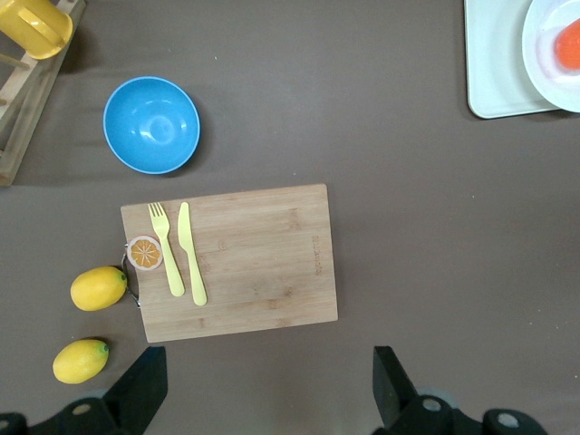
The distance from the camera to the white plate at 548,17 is 55.3cm.
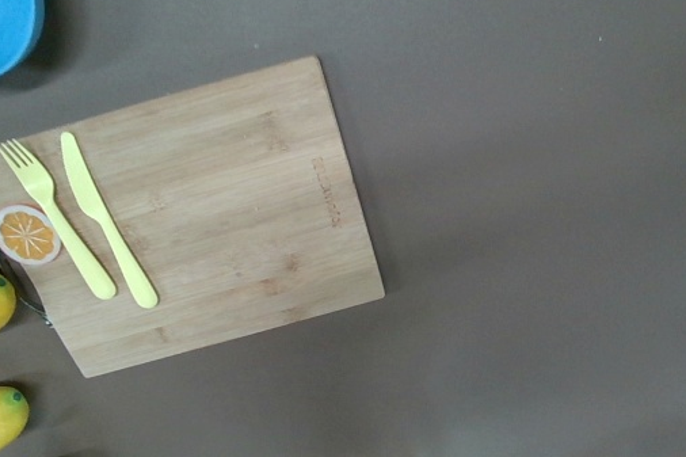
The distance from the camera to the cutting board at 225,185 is 48.1cm.
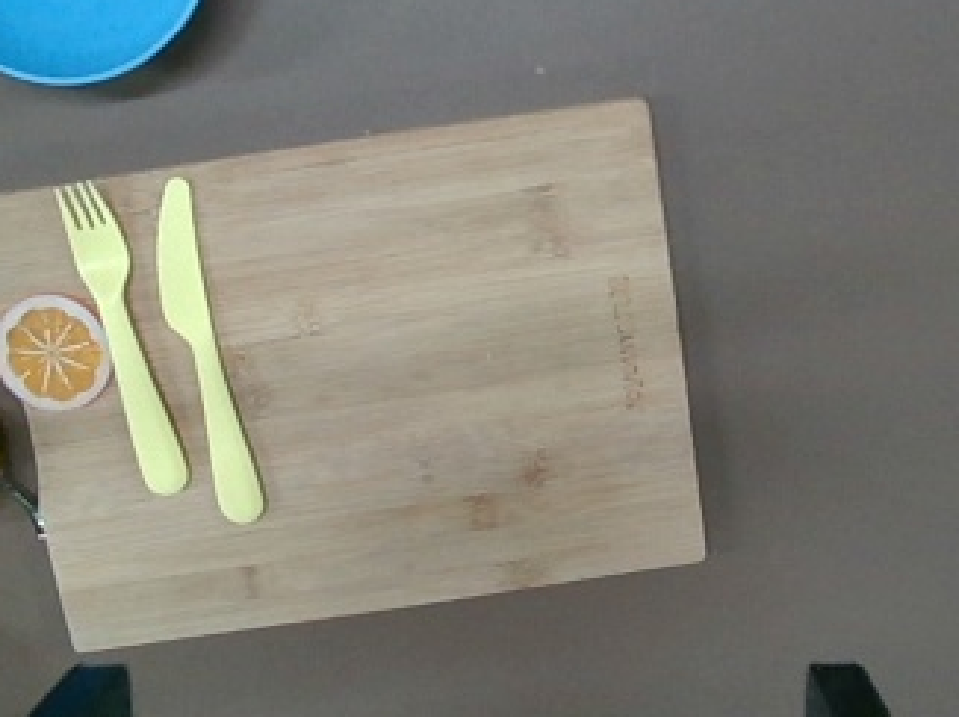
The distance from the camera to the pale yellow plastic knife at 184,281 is 54.9cm.
